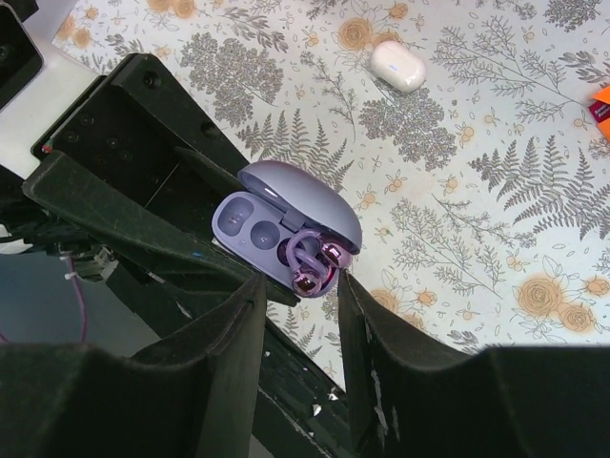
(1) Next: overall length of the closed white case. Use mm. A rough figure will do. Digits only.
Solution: 68
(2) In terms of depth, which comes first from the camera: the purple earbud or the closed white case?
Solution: purple earbud
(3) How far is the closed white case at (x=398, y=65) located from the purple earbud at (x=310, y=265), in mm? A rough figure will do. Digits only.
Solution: 335
